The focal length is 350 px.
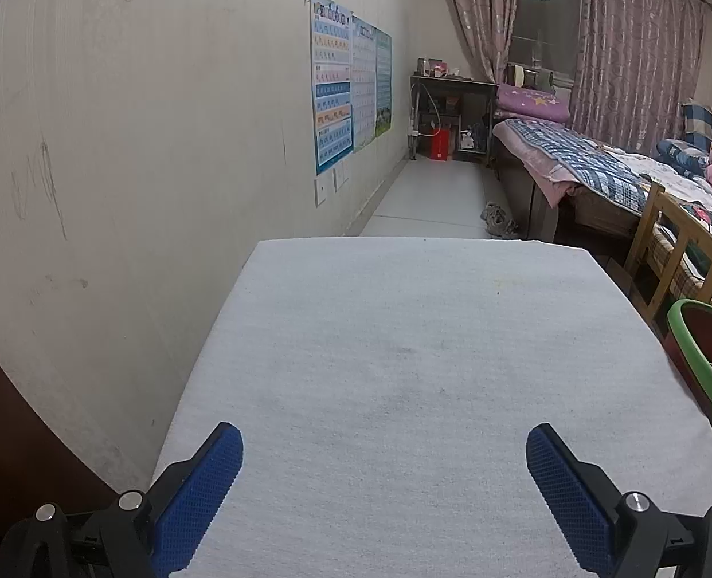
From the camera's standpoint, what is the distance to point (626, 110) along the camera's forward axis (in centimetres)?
214.3

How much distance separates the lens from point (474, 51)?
93.83 inches

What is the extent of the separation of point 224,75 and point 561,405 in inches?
28.33

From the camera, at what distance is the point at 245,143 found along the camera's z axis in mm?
661

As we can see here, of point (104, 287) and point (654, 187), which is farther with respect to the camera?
point (654, 187)

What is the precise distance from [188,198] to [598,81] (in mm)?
3291

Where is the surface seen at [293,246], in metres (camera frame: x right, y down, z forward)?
(-0.094, -0.065, 0.521)

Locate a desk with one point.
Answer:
(445, 105)

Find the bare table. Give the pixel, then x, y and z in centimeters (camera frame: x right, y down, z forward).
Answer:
(414, 379), at (5.1, 8.0, 30.2)

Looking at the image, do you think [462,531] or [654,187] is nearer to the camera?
[462,531]

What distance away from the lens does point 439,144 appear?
2.70 meters

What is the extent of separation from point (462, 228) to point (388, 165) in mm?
685

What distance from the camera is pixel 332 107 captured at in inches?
41.85

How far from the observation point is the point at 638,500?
50 mm

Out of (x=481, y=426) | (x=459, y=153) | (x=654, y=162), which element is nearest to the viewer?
(x=481, y=426)

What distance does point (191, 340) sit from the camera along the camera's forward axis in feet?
1.90

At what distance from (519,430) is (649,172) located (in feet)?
5.62

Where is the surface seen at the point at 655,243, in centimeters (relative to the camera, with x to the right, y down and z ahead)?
(81.1, -15.8, 70.6)

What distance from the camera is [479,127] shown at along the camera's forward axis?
2.60 m
